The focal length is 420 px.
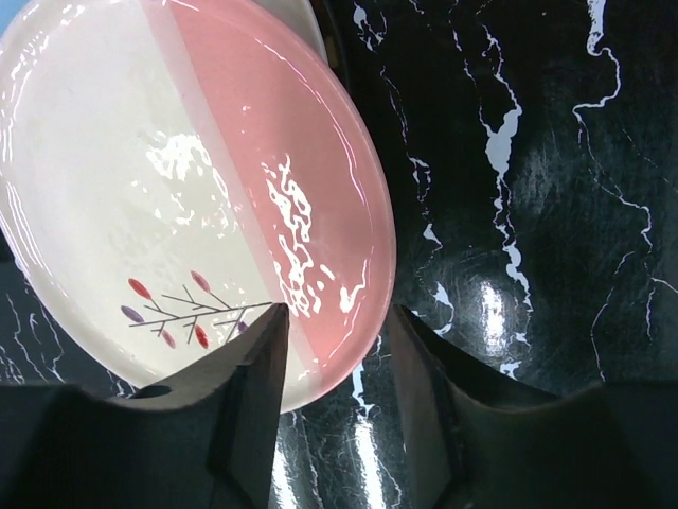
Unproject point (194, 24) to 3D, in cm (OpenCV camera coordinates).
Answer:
(-5.6, -8.8, 15.5)

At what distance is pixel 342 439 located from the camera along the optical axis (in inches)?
10.74

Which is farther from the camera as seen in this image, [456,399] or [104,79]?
[104,79]

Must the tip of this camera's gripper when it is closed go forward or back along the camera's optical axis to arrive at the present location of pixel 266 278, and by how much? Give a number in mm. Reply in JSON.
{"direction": "forward", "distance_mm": 41}

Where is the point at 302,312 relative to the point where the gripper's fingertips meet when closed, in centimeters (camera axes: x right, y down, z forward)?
(-1.7, 0.5, 4.2)

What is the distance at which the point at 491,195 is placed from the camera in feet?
0.634

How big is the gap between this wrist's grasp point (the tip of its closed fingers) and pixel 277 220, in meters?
0.053

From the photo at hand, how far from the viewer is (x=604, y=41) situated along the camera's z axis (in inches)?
6.35

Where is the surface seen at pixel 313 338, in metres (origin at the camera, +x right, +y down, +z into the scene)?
(-0.014, 0.038, 0.196)

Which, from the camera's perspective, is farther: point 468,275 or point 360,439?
point 360,439

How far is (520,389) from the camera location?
0.078 metres

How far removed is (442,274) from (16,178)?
228 millimetres

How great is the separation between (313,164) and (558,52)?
0.110 metres

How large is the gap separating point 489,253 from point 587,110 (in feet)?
0.241

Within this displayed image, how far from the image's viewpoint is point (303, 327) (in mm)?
195

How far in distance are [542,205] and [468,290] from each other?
0.054 meters

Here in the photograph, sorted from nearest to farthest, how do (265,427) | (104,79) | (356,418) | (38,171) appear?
(265,427) → (104,79) → (38,171) → (356,418)

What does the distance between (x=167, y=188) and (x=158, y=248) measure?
0.032 m

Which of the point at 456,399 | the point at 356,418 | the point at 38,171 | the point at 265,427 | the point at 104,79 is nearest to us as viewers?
the point at 456,399

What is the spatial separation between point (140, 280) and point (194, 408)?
17.7 cm

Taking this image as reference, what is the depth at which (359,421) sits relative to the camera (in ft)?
0.863

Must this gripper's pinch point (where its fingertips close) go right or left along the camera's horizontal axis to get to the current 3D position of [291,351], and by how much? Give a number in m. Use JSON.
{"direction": "left", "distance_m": 0.023}

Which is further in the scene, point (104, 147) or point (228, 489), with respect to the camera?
point (104, 147)

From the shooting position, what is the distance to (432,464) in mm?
72

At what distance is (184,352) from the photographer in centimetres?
22.4

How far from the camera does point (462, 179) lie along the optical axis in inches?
7.65

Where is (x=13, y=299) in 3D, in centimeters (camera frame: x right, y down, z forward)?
(-25.8, 3.2, 32.1)
